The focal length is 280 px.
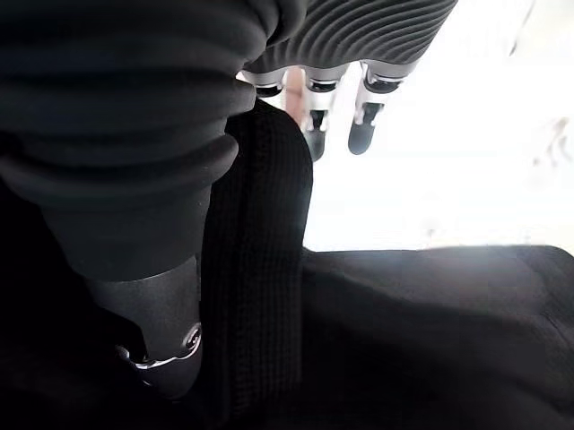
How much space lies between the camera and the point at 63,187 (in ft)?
0.18

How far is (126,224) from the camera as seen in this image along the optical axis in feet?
0.20

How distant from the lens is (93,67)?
0.147ft

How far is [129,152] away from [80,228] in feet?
0.07

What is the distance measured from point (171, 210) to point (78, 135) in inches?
0.82

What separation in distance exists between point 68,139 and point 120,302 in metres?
0.04

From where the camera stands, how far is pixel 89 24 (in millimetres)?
44

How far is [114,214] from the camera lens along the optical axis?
0.06 m

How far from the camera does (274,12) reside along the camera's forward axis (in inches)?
2.46

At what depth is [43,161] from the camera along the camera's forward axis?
0.180ft

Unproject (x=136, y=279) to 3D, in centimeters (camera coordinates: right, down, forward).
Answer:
(-3.1, 1.1, 6.3)

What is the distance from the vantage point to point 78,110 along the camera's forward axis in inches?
1.85

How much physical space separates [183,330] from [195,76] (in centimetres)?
5.9

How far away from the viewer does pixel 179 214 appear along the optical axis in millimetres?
62

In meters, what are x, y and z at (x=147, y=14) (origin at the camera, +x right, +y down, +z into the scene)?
(-0.020, -0.034, 0.044)

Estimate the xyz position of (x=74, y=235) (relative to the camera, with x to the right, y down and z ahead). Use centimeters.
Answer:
(-4.4, 0.1, 6.2)

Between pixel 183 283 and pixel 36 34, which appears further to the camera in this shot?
pixel 183 283

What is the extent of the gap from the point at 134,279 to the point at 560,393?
163 millimetres

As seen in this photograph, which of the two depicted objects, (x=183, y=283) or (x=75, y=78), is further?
(x=183, y=283)
